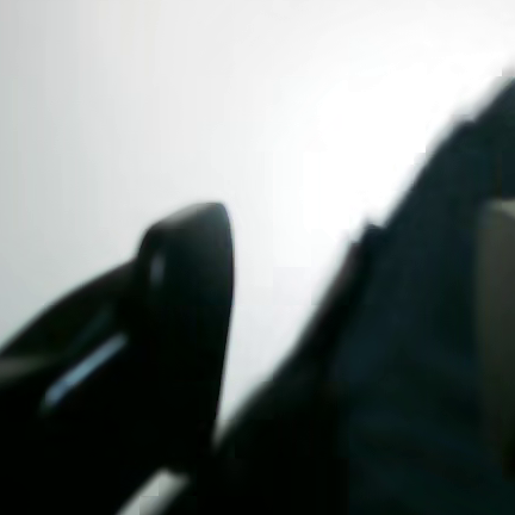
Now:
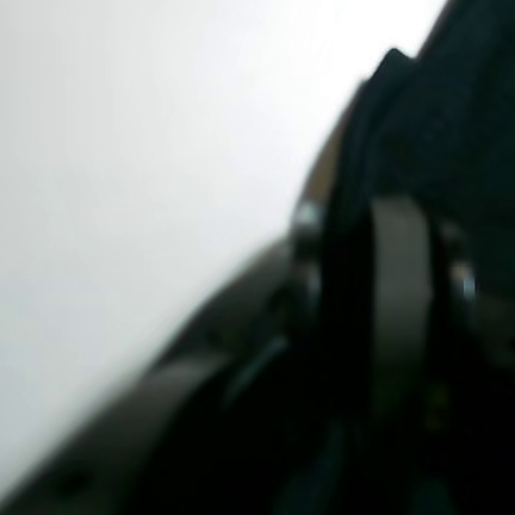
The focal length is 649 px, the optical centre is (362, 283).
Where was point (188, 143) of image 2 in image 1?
[255, 305]
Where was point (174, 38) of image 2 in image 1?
[249, 248]
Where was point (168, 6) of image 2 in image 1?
[246, 232]
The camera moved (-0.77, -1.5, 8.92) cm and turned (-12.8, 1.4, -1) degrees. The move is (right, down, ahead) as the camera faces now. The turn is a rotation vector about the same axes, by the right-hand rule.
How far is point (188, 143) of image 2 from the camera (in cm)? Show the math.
Match in image 1: (255, 305)
Lens distortion: small
Without the rotation = (255, 305) rotated by (12.8, -1.4, 1) degrees = (237, 156)
Disparity in x = 237 - 188 = 49 px
Pixels from centre = 237 - 362 = -125 px
Depth = (focal length × move right - pixels from centre × move ahead) / disparity = (649 × (-0.77) - (-125) × 8.92) / 49 = (-499.73 - (-1115)) / 49 = 615.27 / 49 = 12.6 cm
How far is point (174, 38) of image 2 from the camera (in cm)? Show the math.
Match in image 1: (249, 248)
Lens distortion: small
Without the rotation = (249, 248) rotated by (12.8, -1.4, 1) degrees = (230, 96)
Disparity in y = 96 - 38 = 58 px
Pixels from centre = 96 - 283 = -187 px
Depth = (focal length × move down - pixels from centre × move ahead) / disparity = (649 × (-1.5) - (-187) × 8.92) / 58 = (-973.5 - (-1668.04)) / 58 = 694.54 / 58 = 12.0 cm
